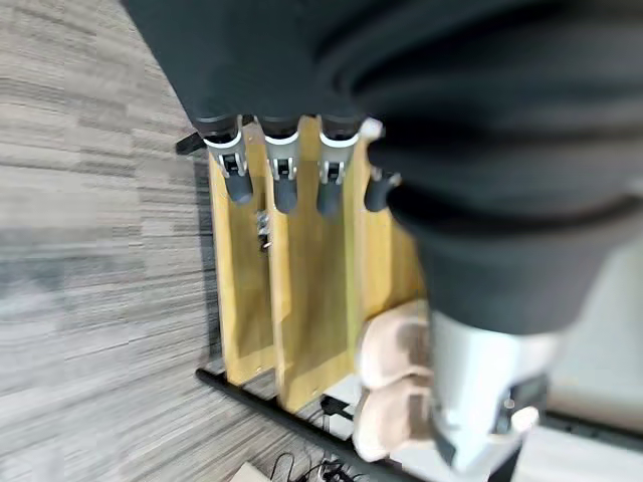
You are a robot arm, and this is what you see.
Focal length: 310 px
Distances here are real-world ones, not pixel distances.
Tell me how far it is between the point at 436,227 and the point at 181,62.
6.6 cm
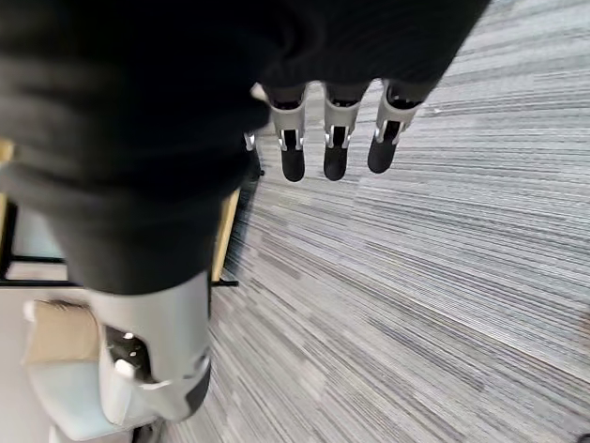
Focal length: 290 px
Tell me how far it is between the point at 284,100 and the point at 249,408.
120.9 cm
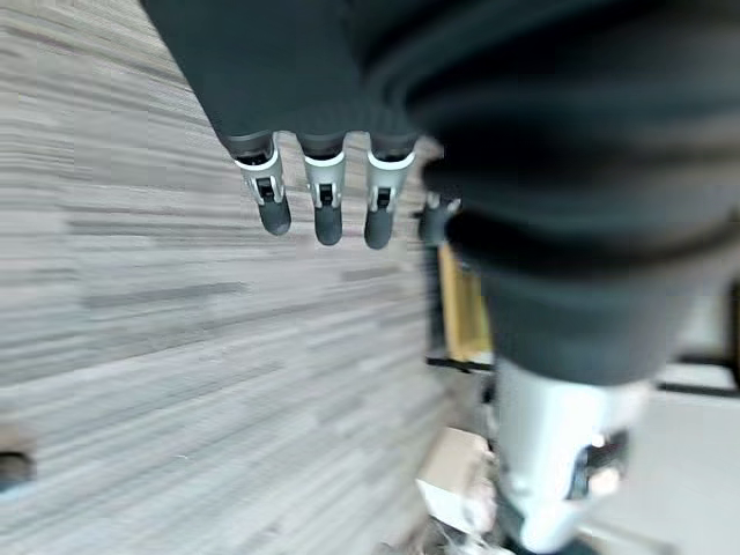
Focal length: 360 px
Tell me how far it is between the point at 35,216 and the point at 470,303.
118.1 cm
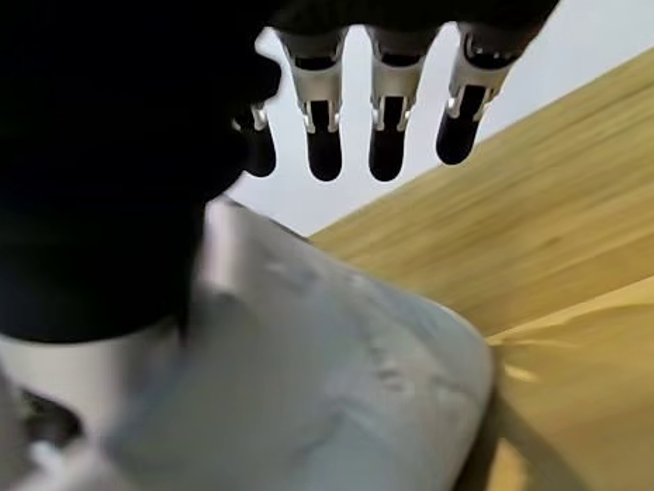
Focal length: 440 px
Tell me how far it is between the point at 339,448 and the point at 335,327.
2.3 cm
